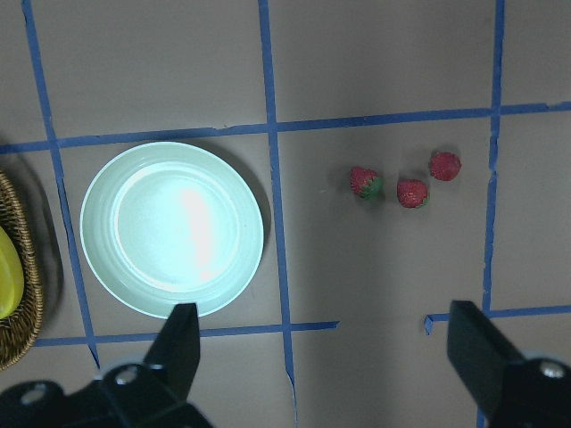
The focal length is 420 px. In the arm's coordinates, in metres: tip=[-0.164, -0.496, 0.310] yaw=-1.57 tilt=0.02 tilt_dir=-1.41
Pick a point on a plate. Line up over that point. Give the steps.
Plate: at (171, 227)
Going straight down, the gripper lands at: (303, 190)
Offset right in the picture ≈ -0.149 m
Offset up in the picture ≈ -0.040 m
Picture right, in the arm's axes = (cos(yaw), sin(yaw)) = (cos(-1.57), sin(-1.57)) = (0.001, -1.000)
Picture up, in the arm's axes = (-sin(yaw), cos(yaw)) = (1.000, 0.001)
Move = offset right × picture right + offset up × picture up = -0.149 × (0.001, -1.000) + (-0.040) × (1.000, 0.001) = (-0.040, 0.149) m
Goal = tip + move = (-0.164, -0.496) + (-0.040, 0.149) = (-0.204, -0.347) m
Length of the move = √((-0.040)² + 0.149²) = 0.154 m
Lined up already (within 0.02 m)? 0.154 ≥ 0.02, so no
